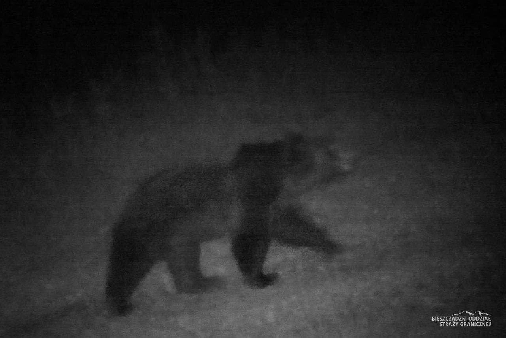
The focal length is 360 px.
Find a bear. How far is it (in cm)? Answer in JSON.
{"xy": [221, 213], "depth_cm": 221.9}
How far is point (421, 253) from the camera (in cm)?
235.2
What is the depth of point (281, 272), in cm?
231.0
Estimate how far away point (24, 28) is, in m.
2.019
